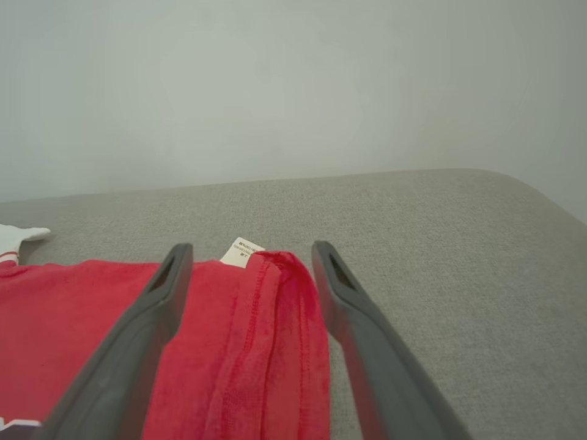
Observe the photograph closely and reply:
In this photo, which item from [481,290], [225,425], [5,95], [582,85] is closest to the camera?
[225,425]

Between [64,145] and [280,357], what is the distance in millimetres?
543

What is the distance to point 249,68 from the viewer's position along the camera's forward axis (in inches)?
17.75

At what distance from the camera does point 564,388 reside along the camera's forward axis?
0.555 feet

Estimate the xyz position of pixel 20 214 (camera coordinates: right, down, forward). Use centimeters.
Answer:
(-33.8, -0.9, 33.3)

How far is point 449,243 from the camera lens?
27.2cm

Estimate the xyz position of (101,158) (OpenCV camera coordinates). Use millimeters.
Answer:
(-336, -109, 499)

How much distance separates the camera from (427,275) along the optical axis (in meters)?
0.24

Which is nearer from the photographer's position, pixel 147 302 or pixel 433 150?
pixel 147 302

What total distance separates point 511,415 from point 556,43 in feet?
1.76

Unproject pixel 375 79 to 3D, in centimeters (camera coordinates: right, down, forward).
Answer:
(11.9, -20.9, 47.1)

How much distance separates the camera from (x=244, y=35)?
1.408ft

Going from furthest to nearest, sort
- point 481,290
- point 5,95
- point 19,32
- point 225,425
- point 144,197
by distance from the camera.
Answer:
1. point 5,95
2. point 19,32
3. point 144,197
4. point 481,290
5. point 225,425

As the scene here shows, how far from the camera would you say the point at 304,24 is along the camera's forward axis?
42.8 centimetres

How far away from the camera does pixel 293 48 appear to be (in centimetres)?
44.2

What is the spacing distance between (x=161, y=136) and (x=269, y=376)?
0.45 meters

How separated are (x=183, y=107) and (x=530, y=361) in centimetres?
50.2

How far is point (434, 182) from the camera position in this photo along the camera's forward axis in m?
0.38

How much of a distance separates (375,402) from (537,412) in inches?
6.44

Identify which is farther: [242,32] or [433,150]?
[433,150]

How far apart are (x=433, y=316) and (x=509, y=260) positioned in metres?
0.10

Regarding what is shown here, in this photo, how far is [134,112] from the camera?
46.7 cm

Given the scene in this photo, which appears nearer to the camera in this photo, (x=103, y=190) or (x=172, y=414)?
(x=172, y=414)
